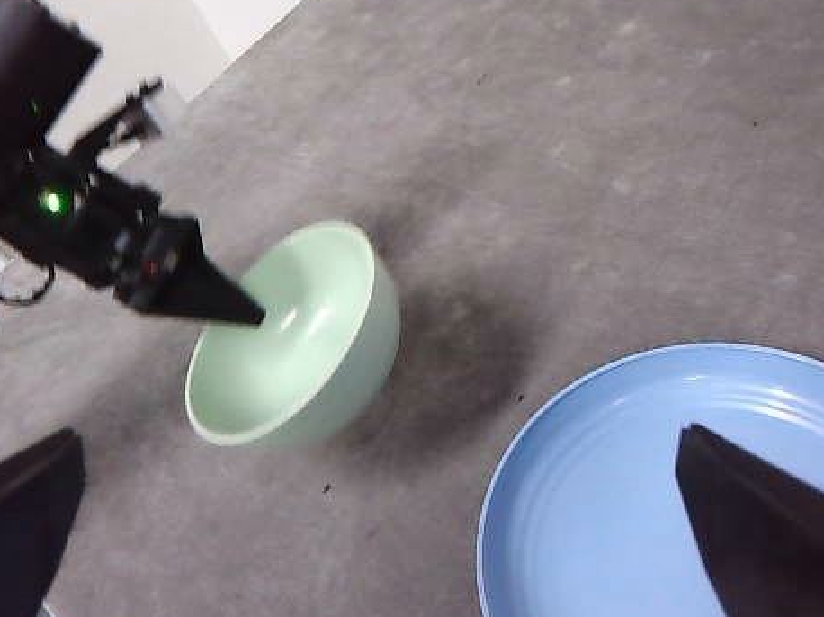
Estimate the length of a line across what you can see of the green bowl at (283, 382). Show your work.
True span ≈ 13.4 cm
Edges: (205, 440), (383, 262)
Apparent span = √((383 - 205)² + (440 - 262)²) = 252 px
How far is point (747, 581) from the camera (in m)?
0.102
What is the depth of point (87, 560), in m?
0.503
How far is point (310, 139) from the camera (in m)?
0.732
